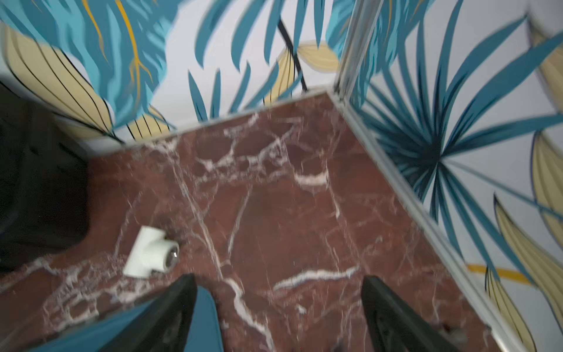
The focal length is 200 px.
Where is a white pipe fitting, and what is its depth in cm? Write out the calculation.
Position in the image: (151, 255)
Edges: (132, 248), (173, 265)
Span in the image = sqrt((173 - 132)^2 + (265 - 248)^2) = 44 px
Physical span: about 6.1 cm
Distance from the camera = focal length * physical span / span in the image = 200 * 6.1 / 44 = 27.7 cm
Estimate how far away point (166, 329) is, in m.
0.074
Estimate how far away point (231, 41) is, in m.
0.353
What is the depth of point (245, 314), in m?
0.273
